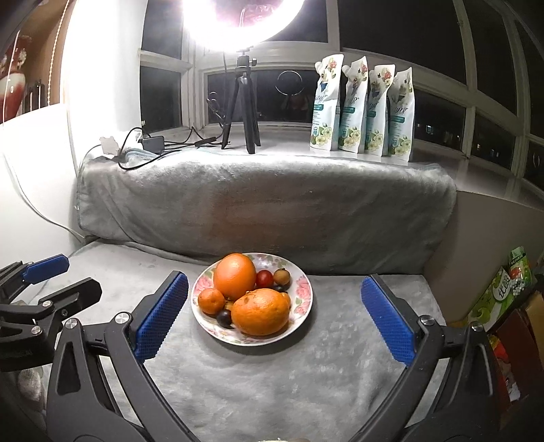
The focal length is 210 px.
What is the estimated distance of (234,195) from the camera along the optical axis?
1.032ft

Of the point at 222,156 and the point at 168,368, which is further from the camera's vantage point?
the point at 222,156

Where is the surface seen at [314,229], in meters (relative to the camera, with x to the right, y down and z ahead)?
(0.066, 0.023, 0.331)

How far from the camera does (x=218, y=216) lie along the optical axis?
1.082 ft

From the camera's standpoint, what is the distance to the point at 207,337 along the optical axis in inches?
9.70

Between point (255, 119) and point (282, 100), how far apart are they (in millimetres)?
705

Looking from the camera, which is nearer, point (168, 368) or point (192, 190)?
point (168, 368)

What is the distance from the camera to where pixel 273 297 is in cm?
23.8

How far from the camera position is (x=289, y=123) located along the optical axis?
3.275ft

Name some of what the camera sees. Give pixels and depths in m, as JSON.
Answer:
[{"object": "plate", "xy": [304, 295], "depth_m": 0.290}]

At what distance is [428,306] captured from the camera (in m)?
0.260

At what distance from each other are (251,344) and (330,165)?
26.4 centimetres

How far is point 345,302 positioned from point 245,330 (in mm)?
169

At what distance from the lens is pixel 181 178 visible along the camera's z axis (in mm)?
317

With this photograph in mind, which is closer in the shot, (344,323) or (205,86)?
(344,323)

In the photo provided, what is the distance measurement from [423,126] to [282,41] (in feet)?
2.863

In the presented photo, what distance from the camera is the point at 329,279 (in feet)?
1.142

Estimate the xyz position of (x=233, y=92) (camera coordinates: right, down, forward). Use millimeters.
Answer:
(-82, -251, 371)
